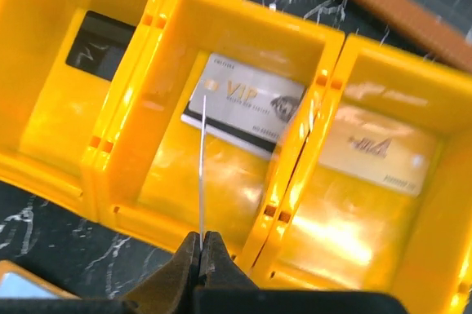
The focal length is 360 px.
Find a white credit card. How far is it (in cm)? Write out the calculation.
Position in the image: (252, 96)
Edges: (227, 141), (258, 69)
Apparent span = sqrt((258 - 227)^2 + (141 - 69)^2) = 78 px
True span ≈ 6.7 cm
Distance from the camera = focal length * true span / apparent span = 360 * 6.7 / 78 = 30.9 cm
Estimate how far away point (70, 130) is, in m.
0.310
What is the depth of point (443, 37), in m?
0.270
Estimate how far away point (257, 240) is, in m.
0.221
